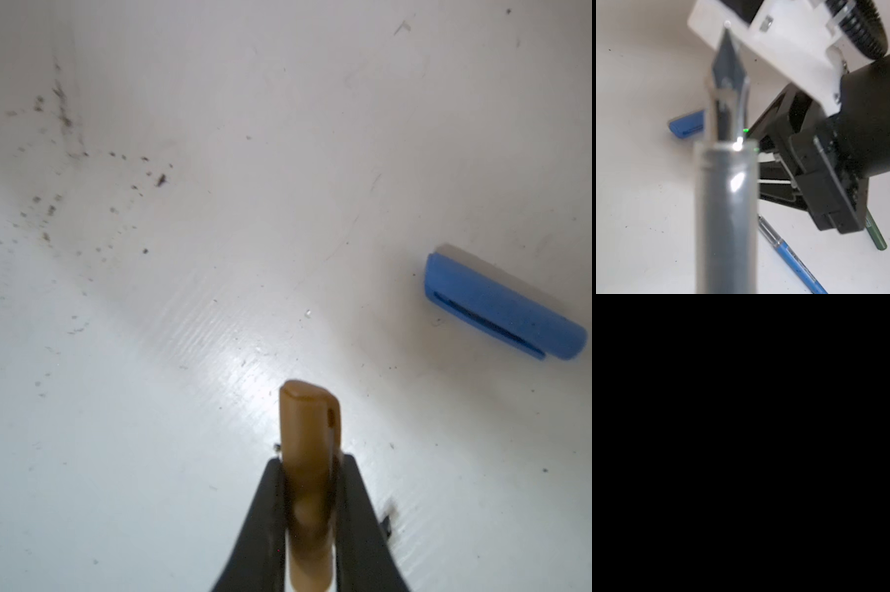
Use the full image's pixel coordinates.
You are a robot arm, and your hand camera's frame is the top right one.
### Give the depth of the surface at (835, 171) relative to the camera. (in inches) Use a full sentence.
The surface at (835, 171) is at a depth of 6.7 inches.

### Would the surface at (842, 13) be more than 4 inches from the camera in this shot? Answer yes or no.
yes

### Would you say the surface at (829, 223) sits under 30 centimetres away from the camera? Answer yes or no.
yes

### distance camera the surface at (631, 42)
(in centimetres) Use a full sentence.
Measured from the camera, the surface at (631, 42) is 33.4 centimetres away.

